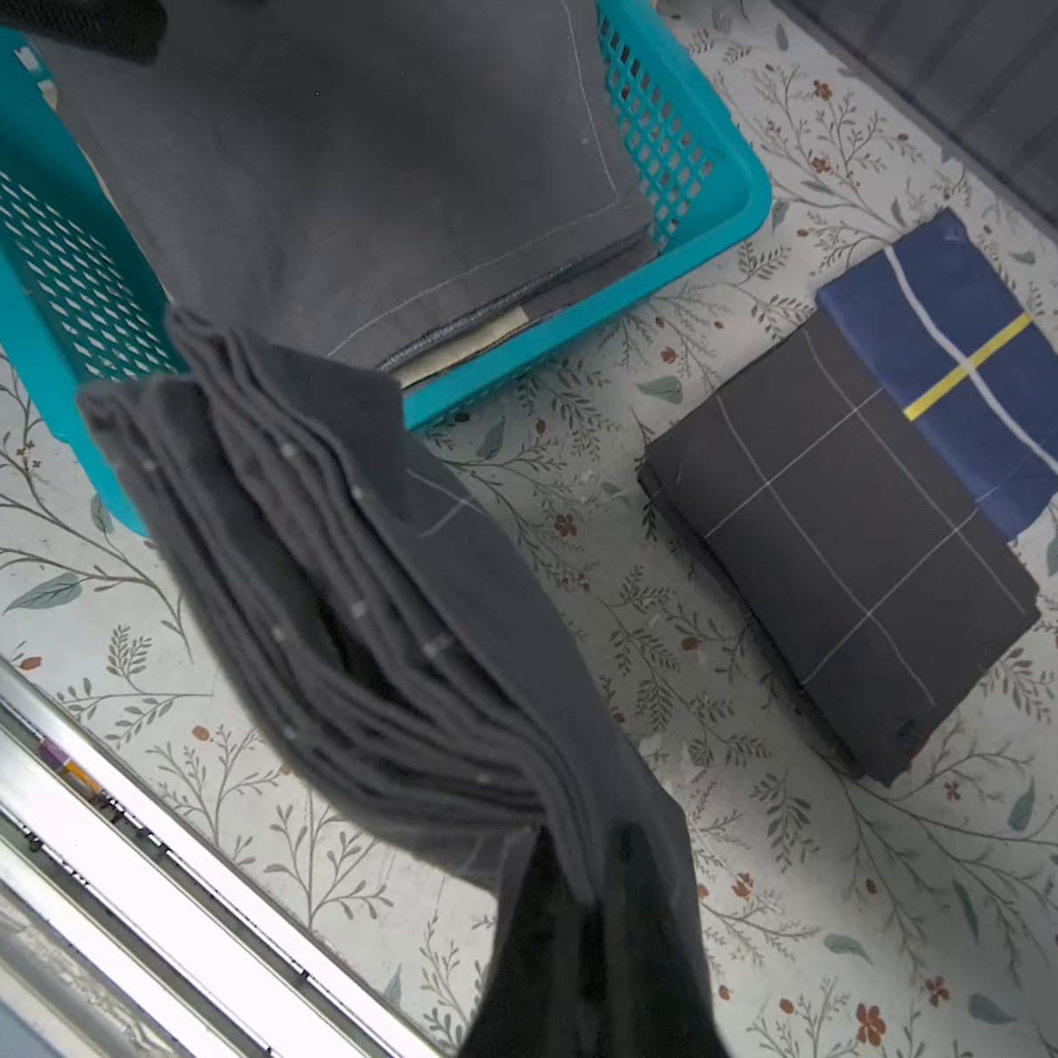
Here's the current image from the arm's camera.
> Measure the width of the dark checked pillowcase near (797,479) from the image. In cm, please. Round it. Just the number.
24
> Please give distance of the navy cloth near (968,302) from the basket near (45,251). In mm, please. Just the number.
568
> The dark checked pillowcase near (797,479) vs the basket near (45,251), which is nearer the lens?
basket
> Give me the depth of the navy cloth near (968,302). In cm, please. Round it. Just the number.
45
